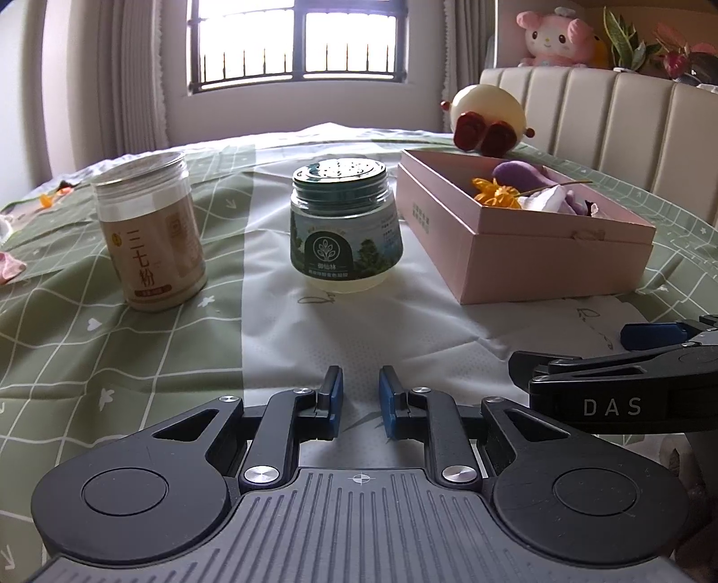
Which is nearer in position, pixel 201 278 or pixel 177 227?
pixel 177 227

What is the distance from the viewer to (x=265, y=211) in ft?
1.167

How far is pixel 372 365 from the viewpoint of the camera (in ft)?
0.568

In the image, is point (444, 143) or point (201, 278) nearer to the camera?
point (201, 278)

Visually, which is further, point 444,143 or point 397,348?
point 444,143

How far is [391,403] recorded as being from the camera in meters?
0.110

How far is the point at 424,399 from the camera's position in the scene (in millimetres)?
103

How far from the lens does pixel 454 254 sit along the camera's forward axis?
22.2 centimetres

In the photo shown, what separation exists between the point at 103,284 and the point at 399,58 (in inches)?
87.85

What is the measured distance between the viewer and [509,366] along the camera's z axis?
16.5cm

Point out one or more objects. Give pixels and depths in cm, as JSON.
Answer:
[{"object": "green-lidded jar", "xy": [344, 226], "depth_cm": 20.7}]

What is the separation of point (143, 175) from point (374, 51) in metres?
2.189

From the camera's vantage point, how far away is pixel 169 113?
1.609 meters

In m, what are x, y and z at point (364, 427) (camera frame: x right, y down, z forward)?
(0.002, 0.056, 0.138)

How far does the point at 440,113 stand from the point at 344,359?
7.252ft

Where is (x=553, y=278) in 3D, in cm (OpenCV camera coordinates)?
(13.9, -1.4, 21.3)

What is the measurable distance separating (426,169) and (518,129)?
27.71 inches

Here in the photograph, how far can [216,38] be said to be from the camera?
1.488 m
